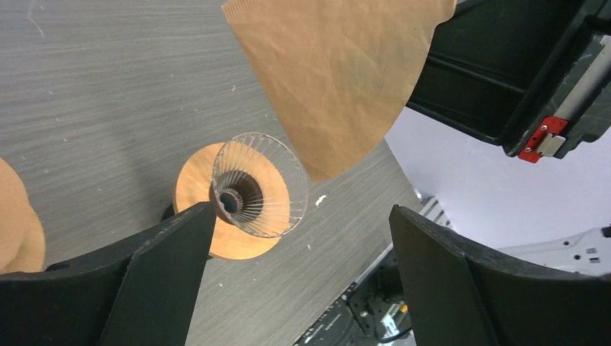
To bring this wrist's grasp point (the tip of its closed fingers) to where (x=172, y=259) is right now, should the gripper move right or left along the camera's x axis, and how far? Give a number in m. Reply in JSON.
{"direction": "left", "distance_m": 0.042}

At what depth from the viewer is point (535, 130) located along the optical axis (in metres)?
0.120

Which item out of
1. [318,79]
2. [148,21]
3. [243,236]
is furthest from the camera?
[148,21]

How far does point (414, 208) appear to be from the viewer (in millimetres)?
727

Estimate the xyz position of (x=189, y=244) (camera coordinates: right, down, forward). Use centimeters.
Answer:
(-4.4, 2.7, 11.9)

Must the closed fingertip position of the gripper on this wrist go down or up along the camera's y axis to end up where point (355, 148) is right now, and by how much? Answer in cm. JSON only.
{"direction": "up", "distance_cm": 3.2}

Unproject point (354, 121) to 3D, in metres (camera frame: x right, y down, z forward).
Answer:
(0.025, -0.028, 0.162)

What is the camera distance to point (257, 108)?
0.552m

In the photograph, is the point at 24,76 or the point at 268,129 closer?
the point at 24,76

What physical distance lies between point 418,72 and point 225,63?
0.472 m

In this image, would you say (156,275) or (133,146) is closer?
(156,275)

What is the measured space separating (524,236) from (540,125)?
2.324 feet

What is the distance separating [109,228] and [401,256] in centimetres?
35.2

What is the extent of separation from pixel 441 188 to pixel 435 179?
0.026m

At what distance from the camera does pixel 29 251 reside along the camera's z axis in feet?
0.677

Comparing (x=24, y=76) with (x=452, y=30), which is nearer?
(x=452, y=30)

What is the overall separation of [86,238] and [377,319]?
0.455 m

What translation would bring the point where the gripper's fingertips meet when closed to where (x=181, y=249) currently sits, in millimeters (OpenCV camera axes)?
(-42, 9, -38)

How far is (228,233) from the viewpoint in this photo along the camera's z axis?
290 millimetres

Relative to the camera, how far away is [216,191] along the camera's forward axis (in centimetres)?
29.4

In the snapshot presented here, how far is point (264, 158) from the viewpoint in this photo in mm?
330

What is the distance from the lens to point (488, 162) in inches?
26.68

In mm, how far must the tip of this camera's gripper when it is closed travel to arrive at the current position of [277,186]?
185

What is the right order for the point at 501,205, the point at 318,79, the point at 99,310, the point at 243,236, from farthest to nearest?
the point at 501,205
the point at 243,236
the point at 318,79
the point at 99,310

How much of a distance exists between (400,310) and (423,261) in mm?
537

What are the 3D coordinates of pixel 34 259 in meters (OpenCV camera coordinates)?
(-0.182, 0.057, 0.207)

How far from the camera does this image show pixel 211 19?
1.843 feet
